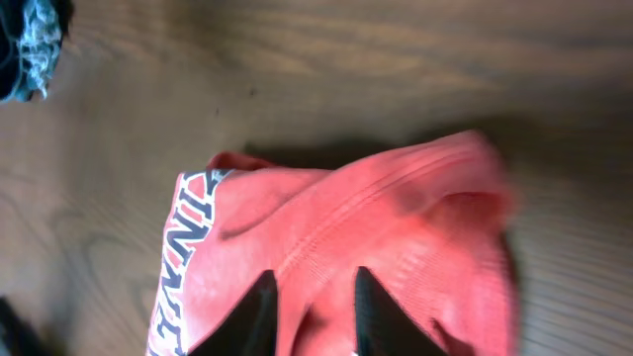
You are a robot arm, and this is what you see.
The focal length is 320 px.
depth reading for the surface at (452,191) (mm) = 141
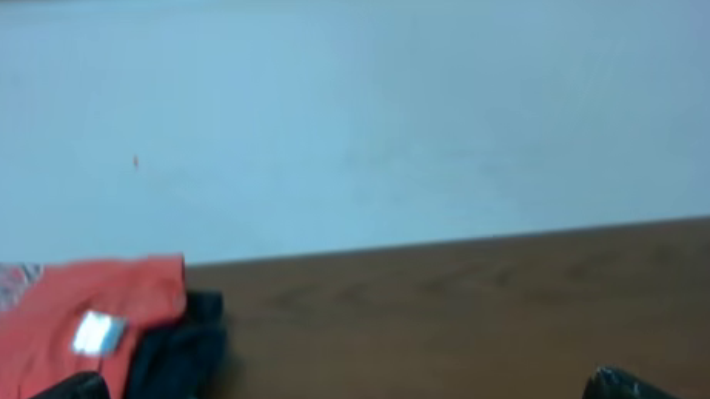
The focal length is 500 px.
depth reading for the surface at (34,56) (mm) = 570
